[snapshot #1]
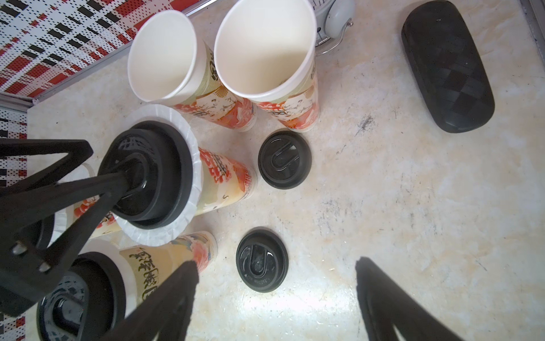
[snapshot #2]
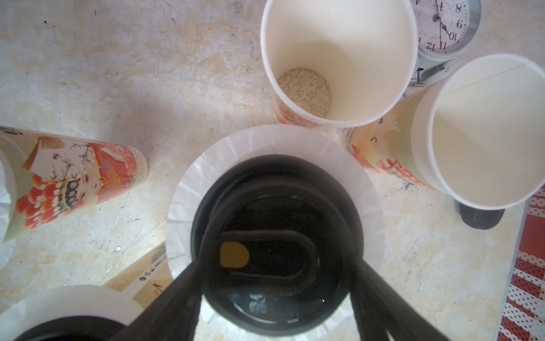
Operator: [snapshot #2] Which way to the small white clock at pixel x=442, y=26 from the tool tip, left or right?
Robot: I'm going with right.
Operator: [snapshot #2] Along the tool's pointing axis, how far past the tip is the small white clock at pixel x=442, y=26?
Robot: The small white clock at pixel x=442, y=26: 8.8 in.
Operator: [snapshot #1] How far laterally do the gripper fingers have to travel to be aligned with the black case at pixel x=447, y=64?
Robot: Should be 8.0 in right.
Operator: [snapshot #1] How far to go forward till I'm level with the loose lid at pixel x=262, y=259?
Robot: Around 5.7 in to go.
